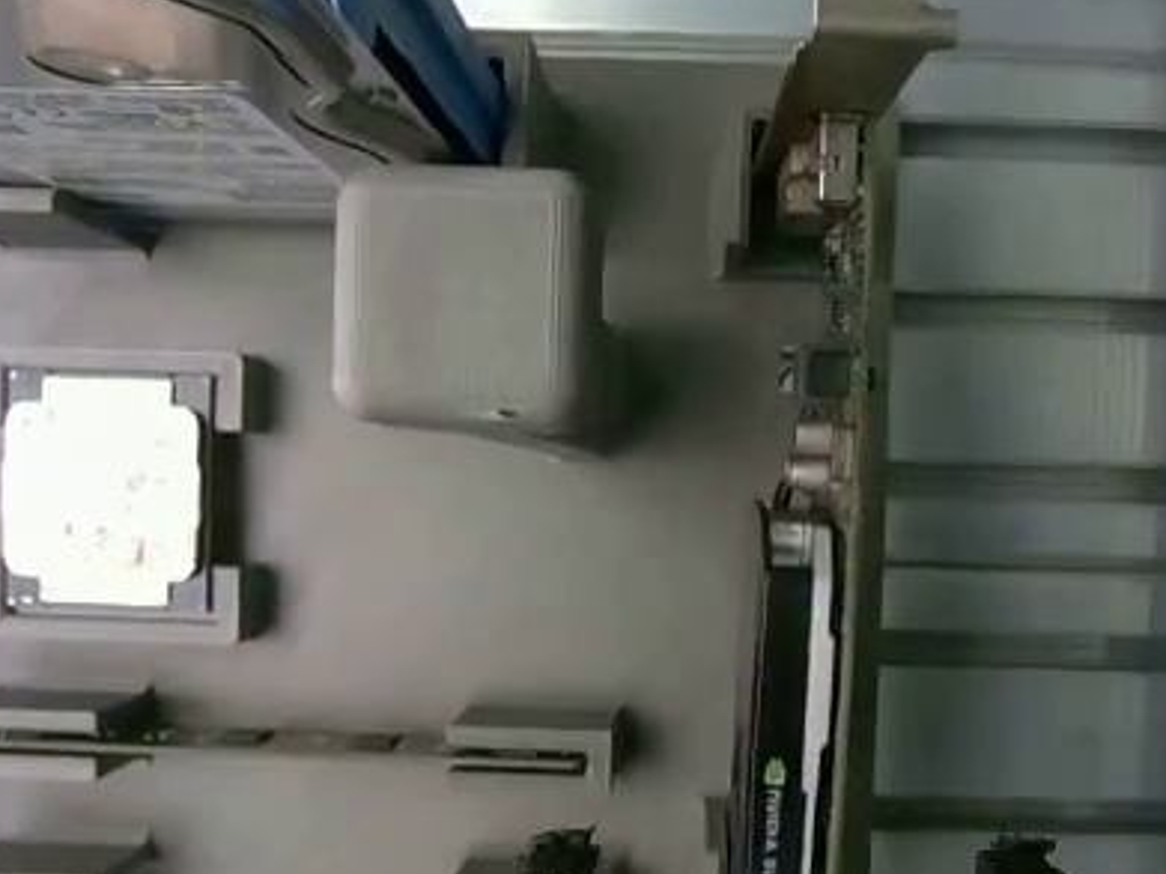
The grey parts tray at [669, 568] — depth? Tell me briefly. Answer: 27.4 cm from the camera.
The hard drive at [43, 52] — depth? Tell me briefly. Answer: 15.7 cm from the camera.
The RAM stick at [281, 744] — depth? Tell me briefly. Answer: 25.6 cm from the camera.
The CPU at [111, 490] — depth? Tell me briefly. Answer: 25.6 cm from the camera.
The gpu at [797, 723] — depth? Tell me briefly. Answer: 19.9 cm from the camera.
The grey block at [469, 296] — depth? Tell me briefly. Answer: 13.0 cm from the camera.
